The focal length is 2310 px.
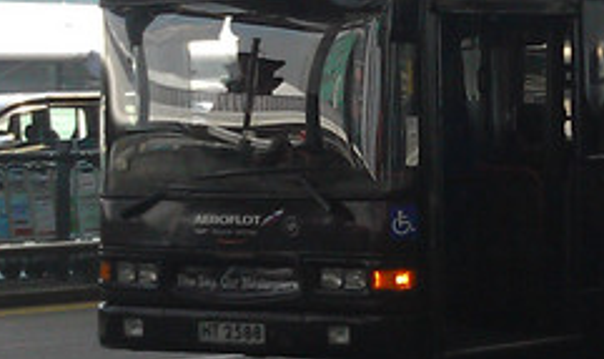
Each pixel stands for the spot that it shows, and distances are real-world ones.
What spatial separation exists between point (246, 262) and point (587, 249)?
7.50 feet

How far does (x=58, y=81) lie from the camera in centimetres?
5089

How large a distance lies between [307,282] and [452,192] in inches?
40.6

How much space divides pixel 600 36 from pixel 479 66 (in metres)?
1.08

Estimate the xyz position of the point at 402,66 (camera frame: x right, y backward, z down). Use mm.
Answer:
(572, -13183, -644)

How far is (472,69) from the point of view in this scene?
13892mm

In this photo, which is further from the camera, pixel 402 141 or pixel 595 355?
pixel 595 355

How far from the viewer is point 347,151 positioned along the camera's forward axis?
43.6 ft

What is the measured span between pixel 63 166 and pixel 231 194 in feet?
29.6

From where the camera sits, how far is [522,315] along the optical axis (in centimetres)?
1430

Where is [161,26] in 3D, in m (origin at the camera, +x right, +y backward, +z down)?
(-0.85, -14.04, -0.93)

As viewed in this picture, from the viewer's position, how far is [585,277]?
47.9 feet

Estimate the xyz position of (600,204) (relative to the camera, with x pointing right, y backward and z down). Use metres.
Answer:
(1.90, -14.64, 0.16)

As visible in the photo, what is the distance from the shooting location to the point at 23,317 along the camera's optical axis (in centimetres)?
2075

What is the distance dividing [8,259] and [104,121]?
26.8ft

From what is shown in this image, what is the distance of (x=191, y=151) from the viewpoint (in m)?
13.9

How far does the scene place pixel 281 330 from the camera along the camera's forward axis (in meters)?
13.7

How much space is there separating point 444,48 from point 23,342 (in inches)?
225

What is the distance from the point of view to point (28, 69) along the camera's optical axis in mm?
49604
